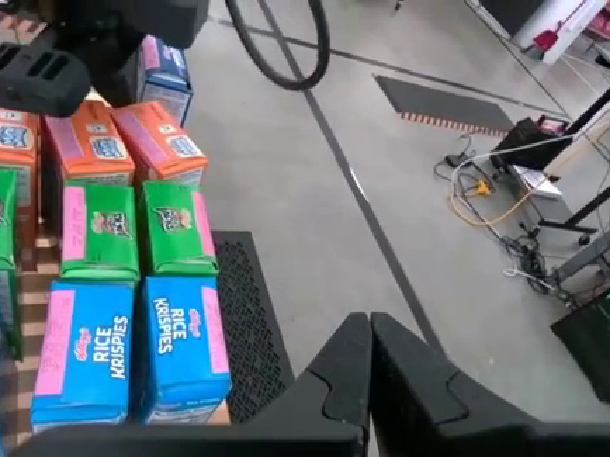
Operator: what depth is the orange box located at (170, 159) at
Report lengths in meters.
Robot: About 0.33m.
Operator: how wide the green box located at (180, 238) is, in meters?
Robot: About 0.04m.
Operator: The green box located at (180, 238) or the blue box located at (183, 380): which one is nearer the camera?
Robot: The blue box.
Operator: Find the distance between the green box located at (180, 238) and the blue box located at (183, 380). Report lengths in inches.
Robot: About 4in.
